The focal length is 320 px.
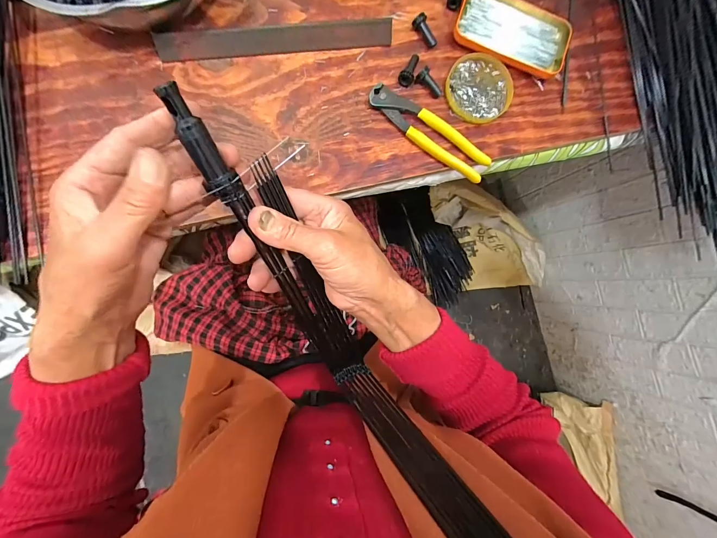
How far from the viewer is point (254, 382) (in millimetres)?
410

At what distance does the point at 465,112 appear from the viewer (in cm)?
40.5

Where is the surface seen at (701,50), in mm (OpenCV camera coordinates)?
(426, -271, 401)

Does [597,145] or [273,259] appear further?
[597,145]

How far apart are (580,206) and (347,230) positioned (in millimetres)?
949

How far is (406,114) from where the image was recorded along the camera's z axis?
0.395 m

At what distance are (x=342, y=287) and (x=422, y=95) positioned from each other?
29.2 centimetres

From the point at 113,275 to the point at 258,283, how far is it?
86 mm

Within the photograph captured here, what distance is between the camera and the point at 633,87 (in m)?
0.445

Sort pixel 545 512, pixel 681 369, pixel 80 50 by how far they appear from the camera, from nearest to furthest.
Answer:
1. pixel 545 512
2. pixel 80 50
3. pixel 681 369

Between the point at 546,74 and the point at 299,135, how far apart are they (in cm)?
32.9

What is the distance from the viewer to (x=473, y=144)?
0.397 meters

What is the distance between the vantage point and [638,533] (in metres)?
0.970

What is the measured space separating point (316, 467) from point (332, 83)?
1.295 ft

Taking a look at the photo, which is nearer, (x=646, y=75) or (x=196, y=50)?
(x=196, y=50)

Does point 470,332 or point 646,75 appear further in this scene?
point 470,332

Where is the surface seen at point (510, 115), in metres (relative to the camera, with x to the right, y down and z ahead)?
(0.195, -0.197, 0.415)

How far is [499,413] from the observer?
29.5 cm

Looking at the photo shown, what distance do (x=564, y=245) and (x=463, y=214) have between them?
330 millimetres

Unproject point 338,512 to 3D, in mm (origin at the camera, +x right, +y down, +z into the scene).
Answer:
(-12, 142, 188)

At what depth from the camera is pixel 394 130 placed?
1.286ft

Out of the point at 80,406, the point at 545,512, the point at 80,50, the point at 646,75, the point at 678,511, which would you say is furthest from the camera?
the point at 678,511

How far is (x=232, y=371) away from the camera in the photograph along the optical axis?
44.9 cm
